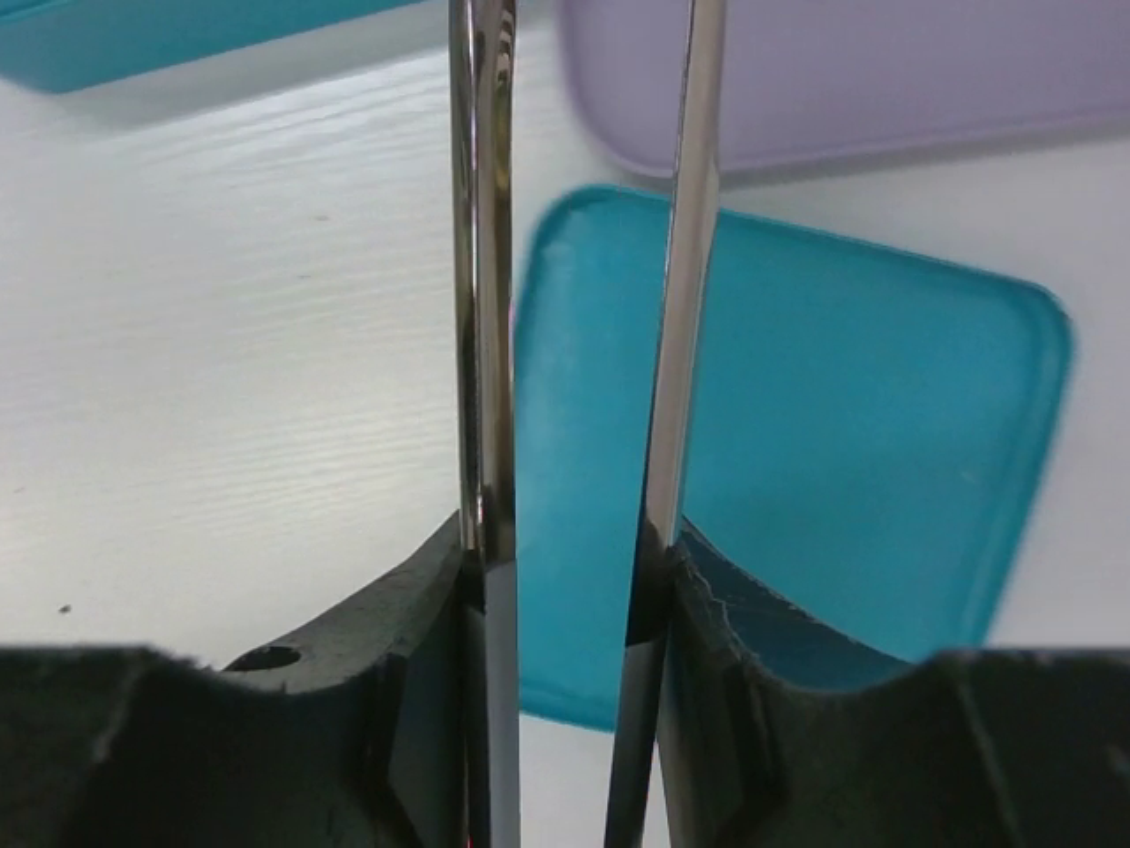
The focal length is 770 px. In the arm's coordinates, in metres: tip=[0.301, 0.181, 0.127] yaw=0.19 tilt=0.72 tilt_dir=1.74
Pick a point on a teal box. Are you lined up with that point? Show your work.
Teal box: at (62, 45)
Where the gripper would land if it went straight down: (565, 417)
Error right in the picture ≈ -0.146 m
Error up in the picture ≈ 0.115 m
Picture right, in the arm's axes = (cos(yaw), sin(yaw)) = (cos(0.19), sin(0.19)) = (0.982, 0.189)
Picture up, in the arm's axes = (-sin(yaw), cos(yaw)) = (-0.189, 0.982)
Move = error right × picture right + error up × picture up = -0.146 × (0.982, 0.189) + 0.115 × (-0.189, 0.982) = (-0.165, 0.085) m
Goal = tip + move = (0.301, 0.181) + (-0.165, 0.085) = (0.136, 0.266) m
Length of the move = √((-0.165)² + 0.085²) = 0.186 m
Lined up (within 0.02 m)? 0.186 ≥ 0.02, so no
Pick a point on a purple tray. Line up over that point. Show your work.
Purple tray: at (857, 75)
Where the gripper would land if it went straight down: (565, 417)
Error right in the picture ≈ 0.094 m
Error up in the picture ≈ 0.110 m
Picture right, in the arm's axes = (cos(yaw), sin(yaw)) = (cos(0.19), sin(0.19)) = (0.982, 0.189)
Picture up, in the arm's axes = (-sin(yaw), cos(yaw)) = (-0.189, 0.982)
Move = error right × picture right + error up × picture up = 0.094 × (0.982, 0.189) + 0.110 × (-0.189, 0.982) = (0.072, 0.126) m
Goal = tip + move = (0.301, 0.181) + (0.072, 0.126) = (0.373, 0.307) m
Length of the move = √(0.072² + 0.126²) = 0.145 m
Lined up before moving (within 0.02 m)? 0.145 ≥ 0.02, so no
